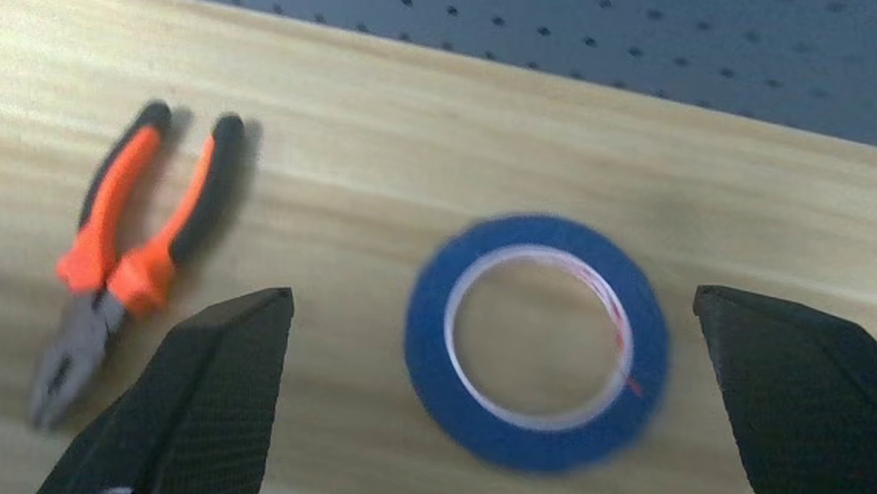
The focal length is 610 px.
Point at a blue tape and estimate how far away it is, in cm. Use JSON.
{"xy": [497, 434], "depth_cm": 22.8}
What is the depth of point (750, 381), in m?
0.09
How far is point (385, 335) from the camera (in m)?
0.25
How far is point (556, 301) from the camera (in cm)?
25.8
